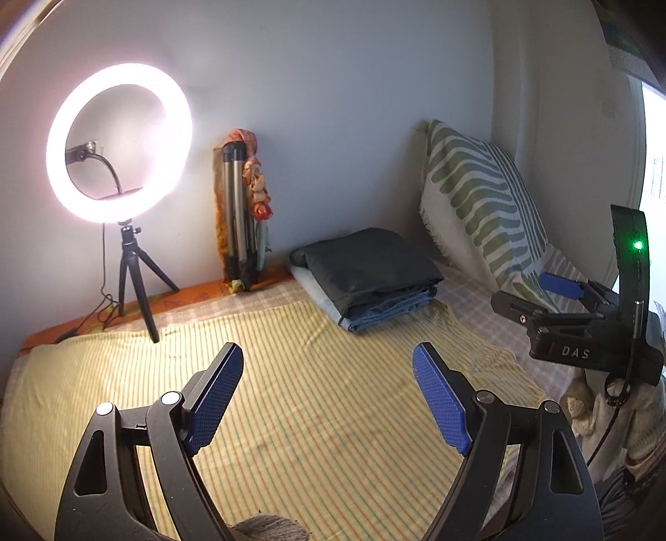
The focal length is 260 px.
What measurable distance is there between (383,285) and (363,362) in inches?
4.83

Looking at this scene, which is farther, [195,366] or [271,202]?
[271,202]

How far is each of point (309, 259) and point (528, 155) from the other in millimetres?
1136

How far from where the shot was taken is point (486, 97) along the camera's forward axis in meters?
0.693

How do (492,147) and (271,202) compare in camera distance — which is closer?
(271,202)

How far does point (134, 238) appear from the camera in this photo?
336mm

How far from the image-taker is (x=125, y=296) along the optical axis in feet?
1.301

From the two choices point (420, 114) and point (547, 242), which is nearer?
point (420, 114)

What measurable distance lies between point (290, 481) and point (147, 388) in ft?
0.777

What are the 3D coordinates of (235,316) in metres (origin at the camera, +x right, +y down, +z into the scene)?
(-0.164, 0.071, 0.423)

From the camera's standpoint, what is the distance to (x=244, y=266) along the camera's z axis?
471 millimetres

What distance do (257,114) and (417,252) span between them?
1.383 ft

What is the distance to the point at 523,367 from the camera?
1.024 ft

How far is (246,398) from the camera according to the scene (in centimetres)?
28.2

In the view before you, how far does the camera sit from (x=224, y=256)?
19.22 inches

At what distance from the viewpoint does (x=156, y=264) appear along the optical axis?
1.478ft

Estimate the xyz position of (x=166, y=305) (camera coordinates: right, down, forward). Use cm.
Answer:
(-32.7, 6.0, 43.9)

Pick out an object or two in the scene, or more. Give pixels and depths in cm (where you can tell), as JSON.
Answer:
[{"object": "bed", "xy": [291, 395], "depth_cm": 29.3}, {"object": "ring light", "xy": [119, 150]}, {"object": "folded tripod", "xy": [242, 217], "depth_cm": 44.1}]
